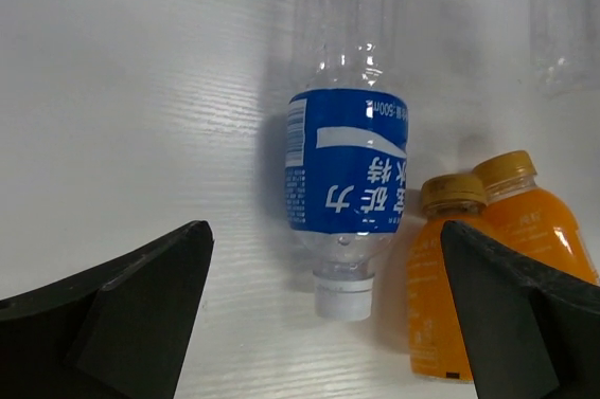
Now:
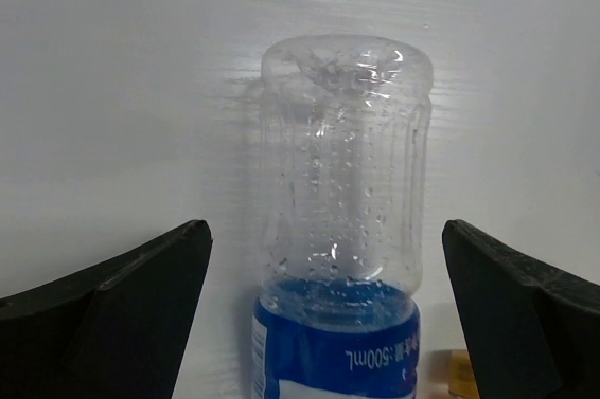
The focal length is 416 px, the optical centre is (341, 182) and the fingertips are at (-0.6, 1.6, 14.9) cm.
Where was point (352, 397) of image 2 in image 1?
[368, 131]
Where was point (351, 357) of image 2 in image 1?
[369, 104]
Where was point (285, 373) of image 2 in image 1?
[321, 123]
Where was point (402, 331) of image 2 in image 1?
[399, 102]
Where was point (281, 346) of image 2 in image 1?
[318, 106]
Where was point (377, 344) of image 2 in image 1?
[385, 100]
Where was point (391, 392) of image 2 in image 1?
[393, 140]
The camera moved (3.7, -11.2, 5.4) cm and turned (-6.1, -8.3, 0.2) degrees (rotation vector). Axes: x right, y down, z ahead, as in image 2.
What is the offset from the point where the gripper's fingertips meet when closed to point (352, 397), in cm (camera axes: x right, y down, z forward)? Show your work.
In image 1: (368, 131)
Lens distortion: small
With the camera's turn undone = (368, 131) rotated by (6.1, 8.3, -0.2) degrees = (430, 83)
Parallax in y = 83 − 397 = -314 px
Pixels from centre = 83 − 182 = -99 px
Depth = (focal length × move down − pixels from centre × move ahead) ÷ parallax = (416 × (-11.2) − (-99) × 5.4) ÷ (-314) = (-4659.2 − (-534.6)) ÷ (-314) = -4124.6 ÷ (-314) = 13.1 cm
Right of the camera = (x − centre x) × depth ÷ focal length = (352 − 341) × 13.1 ÷ 416 = 0.3 cm
Down from the camera = (y − centre y) × depth ÷ focal length = (397 − 182) × 13.1 ÷ 416 = 6.8 cm
Offset = (right, down, depth) − fingertips = (0.3, 6.8, 13.1) − (-0.6, 1.6, 14.9) = (0.9, 5.2, -1.8) cm
Between the fingers? no
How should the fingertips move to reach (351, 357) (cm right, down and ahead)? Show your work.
In image 1: (369, 104)
Lens distortion: small
With the camera's turn undone = (369, 104) rotated by (6.1, 8.3, -0.2) degrees = (432, 55)
Parallax in y = 55 − 357 = -302 px
Pixels from centre = 55 − 182 = -127 px
Depth = (focal length × move down − pixels from centre × move ahead) ÷ parallax = (416 × (-11.2) − (-127) × 5.4) ÷ (-302) = (-4659.2 − (-685.8)) ÷ (-302) = -3973.4 ÷ (-302) = 13.2 cm
Right of the camera = (x − centre x) × depth ÷ focal length = (351 − 341) × 13.2 ÷ 416 = 0.3 cm
Down from the camera = (y − centre y) × depth ÷ focal length = (357 − 182) × 13.2 ÷ 416 = 5.6 cm
Offset = (right, down, depth) − fingertips = (0.3, 5.6, 13.2) − (-0.6, 1.6, 14.9) = (0.9, 4.0, -1.7) cm
Between the fingers? maybe
